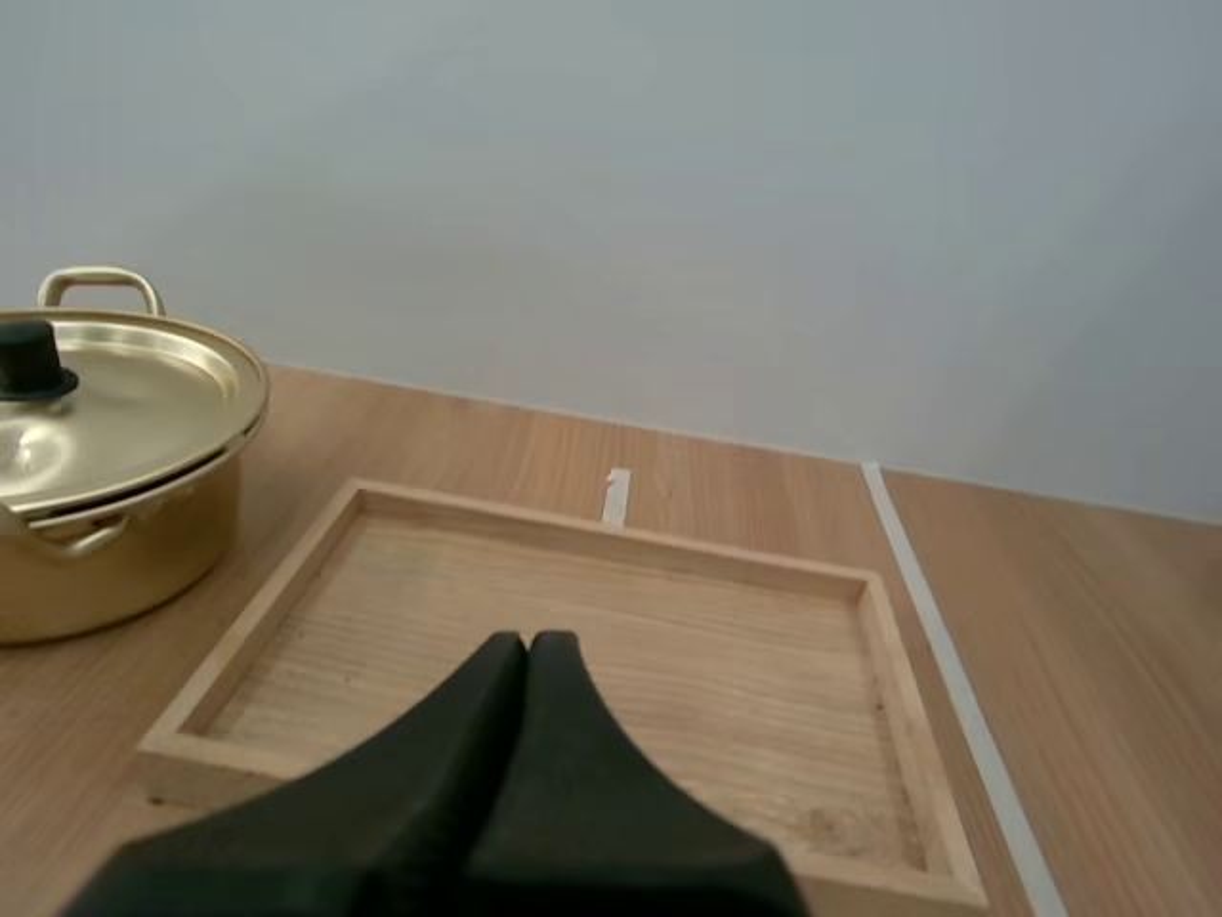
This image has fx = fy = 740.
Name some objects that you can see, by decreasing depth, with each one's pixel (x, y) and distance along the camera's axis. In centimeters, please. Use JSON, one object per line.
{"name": "wooden tray", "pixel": [781, 694], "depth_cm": 30.0}
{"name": "gold pot", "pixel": [123, 438], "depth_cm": 27.6}

